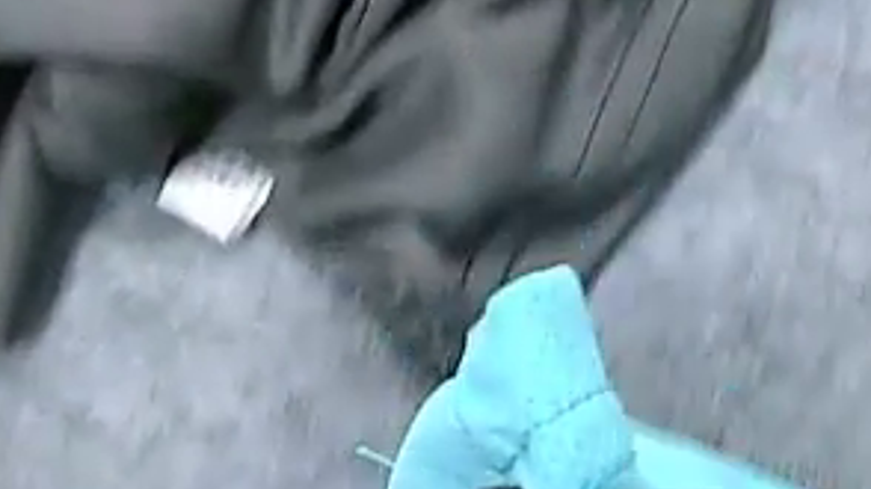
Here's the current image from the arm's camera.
In the real world, how wide is the white tag at [217, 194] (inches)?
Answer: 0.6in
what is distance of the white tag at [217, 194] to the camera
Answer in inches.
Answer: 8.4in
